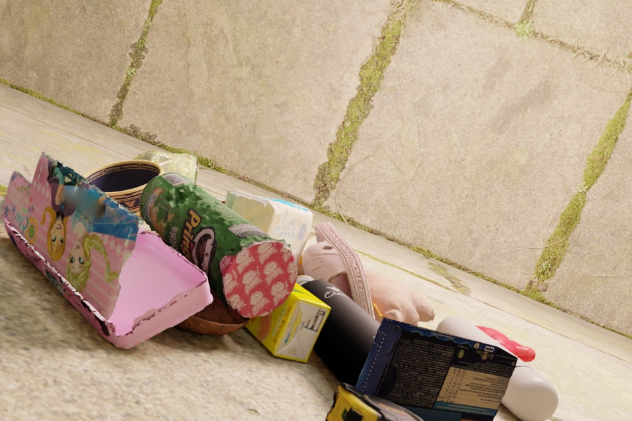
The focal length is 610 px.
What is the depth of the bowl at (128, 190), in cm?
83.1
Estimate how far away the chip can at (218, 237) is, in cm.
59.7
